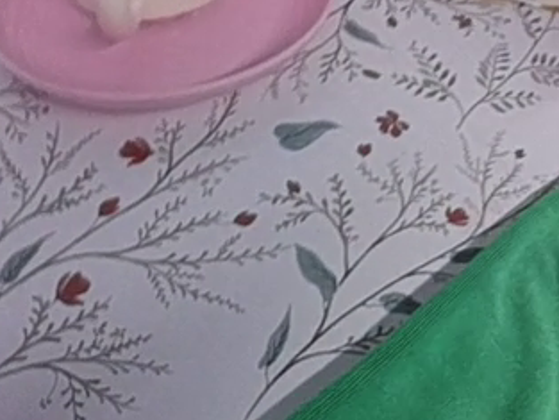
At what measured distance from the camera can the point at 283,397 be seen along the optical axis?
0.734 ft

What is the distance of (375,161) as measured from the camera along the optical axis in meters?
0.288

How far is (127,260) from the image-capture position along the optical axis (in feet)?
0.829

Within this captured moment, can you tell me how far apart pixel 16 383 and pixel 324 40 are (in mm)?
237

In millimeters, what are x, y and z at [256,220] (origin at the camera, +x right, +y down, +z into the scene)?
(-10, 5, 267)

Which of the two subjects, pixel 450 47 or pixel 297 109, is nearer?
pixel 297 109

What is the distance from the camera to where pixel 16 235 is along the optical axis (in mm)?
257

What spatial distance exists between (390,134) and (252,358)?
0.437 feet

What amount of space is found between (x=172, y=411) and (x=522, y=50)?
28.7 cm

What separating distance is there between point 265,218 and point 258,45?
0.108 metres

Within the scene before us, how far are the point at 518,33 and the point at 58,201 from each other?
11.30 inches

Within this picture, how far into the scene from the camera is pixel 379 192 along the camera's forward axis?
279mm

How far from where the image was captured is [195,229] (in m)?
0.263

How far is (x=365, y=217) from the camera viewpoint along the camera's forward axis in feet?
0.889

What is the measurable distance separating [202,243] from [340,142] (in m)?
0.085

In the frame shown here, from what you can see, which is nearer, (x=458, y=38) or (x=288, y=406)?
(x=288, y=406)

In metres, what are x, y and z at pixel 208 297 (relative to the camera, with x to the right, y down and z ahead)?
(-0.029, 0.035, 0.246)

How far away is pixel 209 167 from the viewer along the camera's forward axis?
11.08 inches

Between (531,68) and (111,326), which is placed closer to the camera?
(111,326)

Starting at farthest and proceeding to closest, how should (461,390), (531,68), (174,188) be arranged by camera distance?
(531,68)
(174,188)
(461,390)

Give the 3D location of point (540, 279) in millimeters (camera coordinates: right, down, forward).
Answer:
(115, 30, 250)

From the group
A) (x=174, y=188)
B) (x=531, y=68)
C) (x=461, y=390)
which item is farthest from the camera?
(x=531, y=68)

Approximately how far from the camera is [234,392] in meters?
0.224
